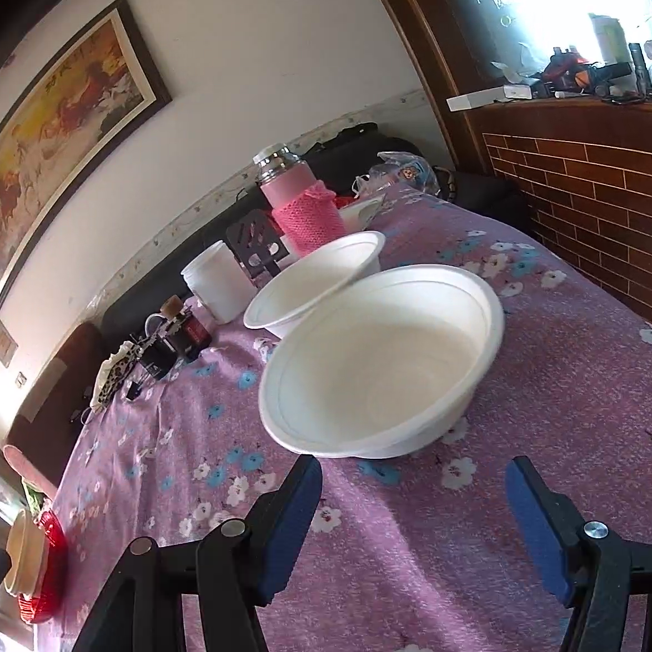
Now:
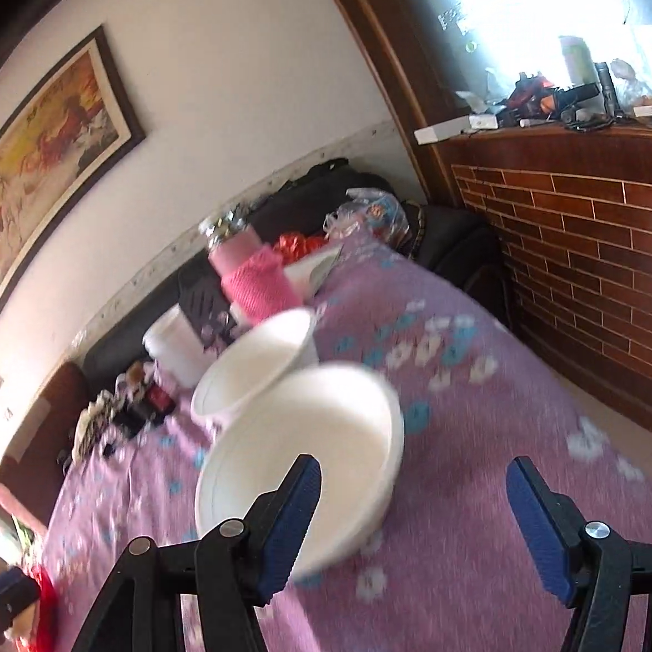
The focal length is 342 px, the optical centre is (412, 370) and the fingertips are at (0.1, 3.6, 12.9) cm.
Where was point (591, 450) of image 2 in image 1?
out of view
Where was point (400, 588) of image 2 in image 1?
[492, 474]
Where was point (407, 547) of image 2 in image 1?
[496, 435]
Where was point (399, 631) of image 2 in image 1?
[494, 519]
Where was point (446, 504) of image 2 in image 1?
[531, 393]
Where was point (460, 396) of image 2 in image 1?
[535, 299]
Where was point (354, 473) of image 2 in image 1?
[430, 371]
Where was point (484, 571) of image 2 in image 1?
[578, 449]
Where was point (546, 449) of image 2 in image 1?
[623, 338]
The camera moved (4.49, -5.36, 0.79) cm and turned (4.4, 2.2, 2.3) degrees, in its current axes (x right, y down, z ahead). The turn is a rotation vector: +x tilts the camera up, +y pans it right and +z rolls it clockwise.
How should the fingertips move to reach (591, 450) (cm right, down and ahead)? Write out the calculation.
Match in image 1: out of view, so can't triangulate
Depth ~ 16.2 cm
Right of the camera ~ 9.6 cm
Down from the camera ~ 4.3 cm
Offset = (right, down, depth) - fingertips = (9.6, 4.3, 16.2) - (0.1, 3.6, 12.9) = (9.5, 0.7, 3.3) cm
Would the fingertips close on that exact spot? no
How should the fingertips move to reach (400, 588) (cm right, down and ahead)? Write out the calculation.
Match in image 1: (492, 474)
Lens distortion: too large to triangulate
Depth ~ 16.0 cm
Right of the camera ~ -0.6 cm
Down from the camera ~ 12.0 cm
Offset = (right, down, depth) - fingertips = (-0.6, 12.0, 16.0) - (0.1, 3.6, 12.9) = (-0.7, 8.4, 3.1) cm
Would the fingertips close on that exact spot? no
